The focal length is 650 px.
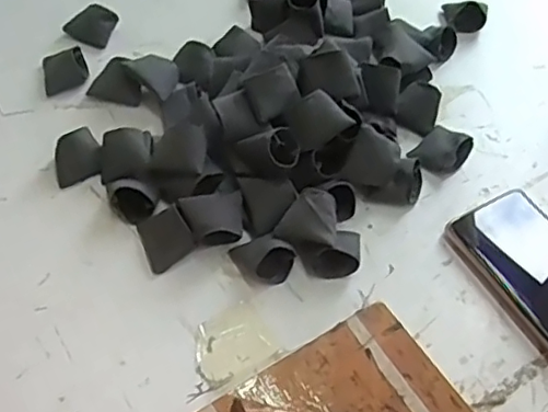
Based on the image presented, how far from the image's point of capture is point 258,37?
604mm

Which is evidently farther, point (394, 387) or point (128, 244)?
point (128, 244)

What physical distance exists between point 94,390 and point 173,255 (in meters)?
0.10

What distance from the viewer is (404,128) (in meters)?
0.54

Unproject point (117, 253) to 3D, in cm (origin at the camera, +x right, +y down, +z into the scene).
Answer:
(-11.1, 3.4, 46.4)

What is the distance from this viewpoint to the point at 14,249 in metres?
0.46

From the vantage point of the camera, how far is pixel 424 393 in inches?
15.71

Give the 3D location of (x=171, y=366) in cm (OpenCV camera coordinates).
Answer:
(-6.5, 10.2, 41.6)

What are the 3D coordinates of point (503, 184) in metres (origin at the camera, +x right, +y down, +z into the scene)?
(0.184, -0.017, 0.517)

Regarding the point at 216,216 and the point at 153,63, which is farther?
the point at 153,63

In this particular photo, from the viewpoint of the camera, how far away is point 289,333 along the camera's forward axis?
1.417 ft

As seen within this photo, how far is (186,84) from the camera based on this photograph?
0.55m

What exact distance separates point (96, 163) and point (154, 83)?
3.40 inches

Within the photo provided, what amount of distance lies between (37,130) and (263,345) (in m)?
0.26

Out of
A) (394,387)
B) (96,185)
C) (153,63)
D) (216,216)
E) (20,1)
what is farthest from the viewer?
(20,1)

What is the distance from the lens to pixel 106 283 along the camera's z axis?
451 millimetres

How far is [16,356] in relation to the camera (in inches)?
16.42

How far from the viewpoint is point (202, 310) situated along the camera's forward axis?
440 mm

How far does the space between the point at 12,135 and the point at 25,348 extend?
19.1cm

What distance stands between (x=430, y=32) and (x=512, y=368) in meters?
0.31

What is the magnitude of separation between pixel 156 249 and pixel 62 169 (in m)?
0.10

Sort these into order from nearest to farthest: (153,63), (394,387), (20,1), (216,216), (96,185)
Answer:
(394,387)
(216,216)
(96,185)
(153,63)
(20,1)
